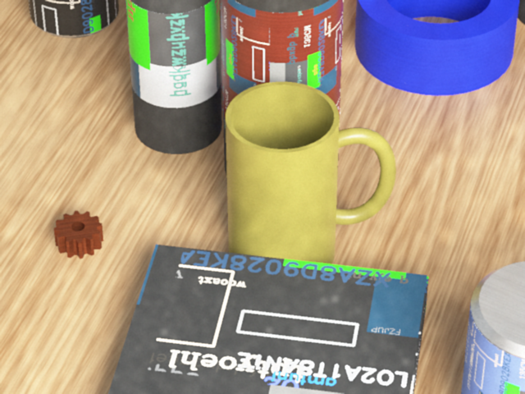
Camera distance of the mug @ (x=292, y=181), in mm? 1015
Camera distance of the gear @ (x=79, y=234), in mm? 1090
Camera distance of point (x=473, y=268), in mm? 1085
Camera distance of point (x=378, y=75), in mm? 1228
Camera distance of point (x=207, y=61), in mm? 1131
Camera distance of point (x=131, y=380), in mm? 978
Distance of point (x=428, y=277) from the lens, in mm? 1041
In this picture, how far from the camera is point (x=204, y=385), in mm? 975
